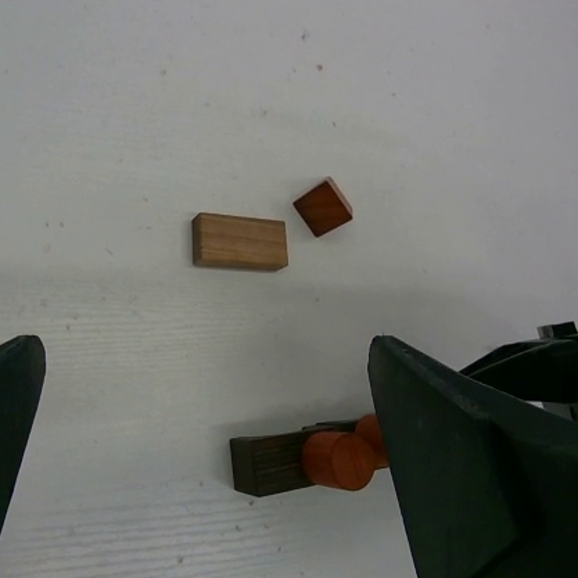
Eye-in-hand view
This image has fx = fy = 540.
Measured across, the light brown rectangular wood block @ (229,241) comes to 3.1 cm.
The straight-line distance between the reddish-brown wedge block @ (325,209) and the light brown rectangular wood block @ (229,241) is 7.5 cm.
